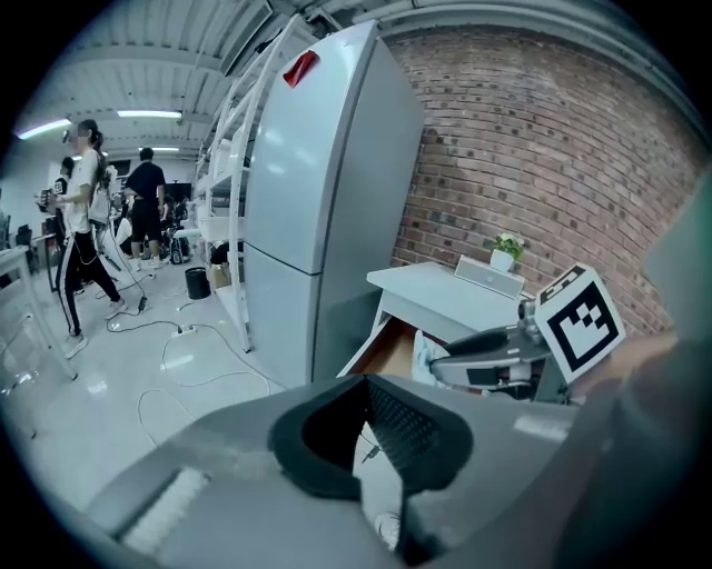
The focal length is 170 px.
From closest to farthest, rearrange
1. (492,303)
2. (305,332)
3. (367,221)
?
(492,303)
(305,332)
(367,221)

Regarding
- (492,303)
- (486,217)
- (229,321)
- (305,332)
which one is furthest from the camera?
(229,321)

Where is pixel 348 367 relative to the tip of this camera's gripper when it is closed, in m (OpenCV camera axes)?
(-0.035, 0.121, 0.239)

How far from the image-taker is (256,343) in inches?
32.99

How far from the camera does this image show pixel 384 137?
43.6cm

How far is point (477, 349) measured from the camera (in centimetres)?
18.7

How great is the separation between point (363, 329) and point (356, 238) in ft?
1.772

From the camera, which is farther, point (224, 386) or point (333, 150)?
point (224, 386)

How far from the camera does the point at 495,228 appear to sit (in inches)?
23.54

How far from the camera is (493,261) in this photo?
51.5 cm

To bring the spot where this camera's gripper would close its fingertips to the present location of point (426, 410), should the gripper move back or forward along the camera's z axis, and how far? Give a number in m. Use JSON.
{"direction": "back", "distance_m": 0.051}

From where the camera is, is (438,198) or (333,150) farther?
(438,198)

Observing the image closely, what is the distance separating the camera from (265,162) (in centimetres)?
46.1

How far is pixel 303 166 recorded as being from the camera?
1.209 ft

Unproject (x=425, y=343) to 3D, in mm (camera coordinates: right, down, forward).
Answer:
(76, 65, 185)

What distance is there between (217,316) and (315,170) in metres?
1.337

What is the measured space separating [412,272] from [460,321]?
240mm

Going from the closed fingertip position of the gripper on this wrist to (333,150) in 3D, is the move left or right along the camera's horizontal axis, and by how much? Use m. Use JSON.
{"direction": "left", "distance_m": 0.073}

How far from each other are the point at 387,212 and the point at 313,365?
0.679 metres

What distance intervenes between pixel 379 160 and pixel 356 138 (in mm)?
138

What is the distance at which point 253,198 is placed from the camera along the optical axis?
1.774 feet

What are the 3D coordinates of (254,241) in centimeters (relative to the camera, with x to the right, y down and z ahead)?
(-42.1, -18.6, 58.3)

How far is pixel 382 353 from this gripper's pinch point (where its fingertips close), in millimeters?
385

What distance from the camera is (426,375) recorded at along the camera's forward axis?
165mm

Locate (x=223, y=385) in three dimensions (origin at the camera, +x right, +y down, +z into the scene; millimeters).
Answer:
(-701, 492, 637)

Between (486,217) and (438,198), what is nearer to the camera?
(486,217)

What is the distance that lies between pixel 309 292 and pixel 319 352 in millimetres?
292
